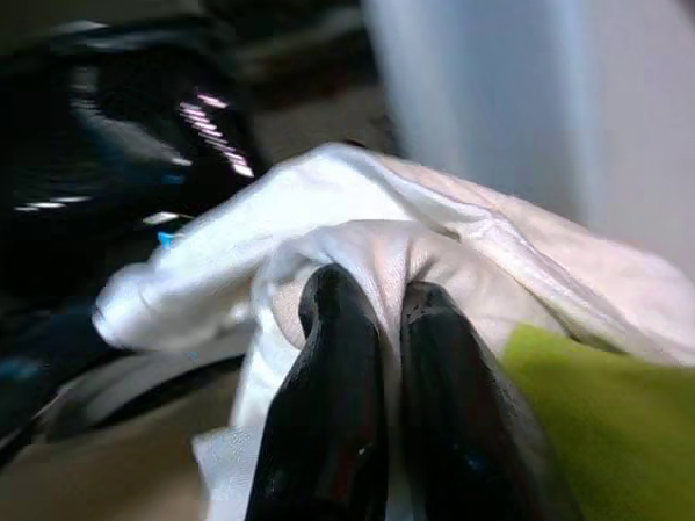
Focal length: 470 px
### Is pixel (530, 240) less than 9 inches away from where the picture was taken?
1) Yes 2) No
1

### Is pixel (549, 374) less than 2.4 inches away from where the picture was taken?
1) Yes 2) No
2

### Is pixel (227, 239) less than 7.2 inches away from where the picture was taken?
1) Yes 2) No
1

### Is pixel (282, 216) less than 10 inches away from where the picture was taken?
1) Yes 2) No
1

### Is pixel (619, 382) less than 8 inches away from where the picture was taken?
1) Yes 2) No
1

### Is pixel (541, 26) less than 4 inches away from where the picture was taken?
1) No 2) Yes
1

